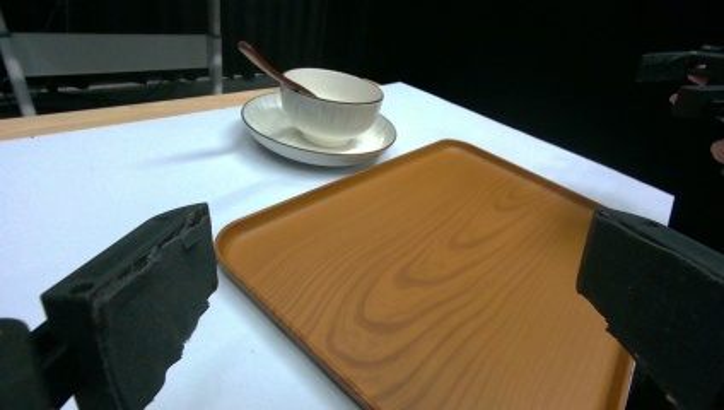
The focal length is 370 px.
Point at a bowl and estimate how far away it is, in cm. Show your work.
Pixel: (333, 115)
Opposite edges: (280, 93), (372, 121)
Apparent size = sqrt((372 - 280)**2 + (121 - 93)**2) = 96 px
Actual size ~ 10.1 cm
Distance from the camera = focal length * actual size / apparent size = 370 * 10.1 / 96 = 38.9 cm
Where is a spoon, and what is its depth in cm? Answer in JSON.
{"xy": [287, 81], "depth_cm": 37.6}
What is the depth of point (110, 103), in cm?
180.0
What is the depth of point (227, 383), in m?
0.191
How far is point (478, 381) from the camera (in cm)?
21.8
